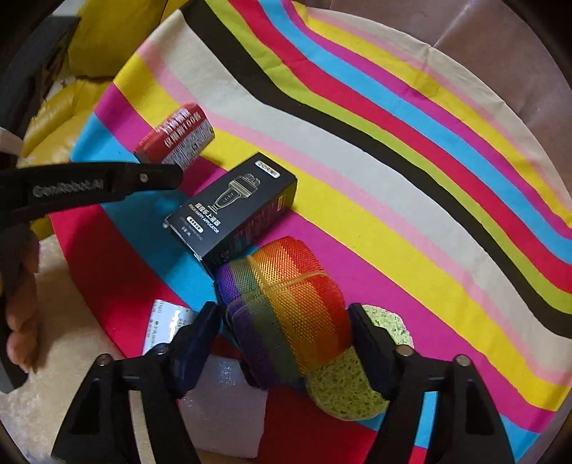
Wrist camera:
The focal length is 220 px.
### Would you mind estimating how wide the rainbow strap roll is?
51 millimeters

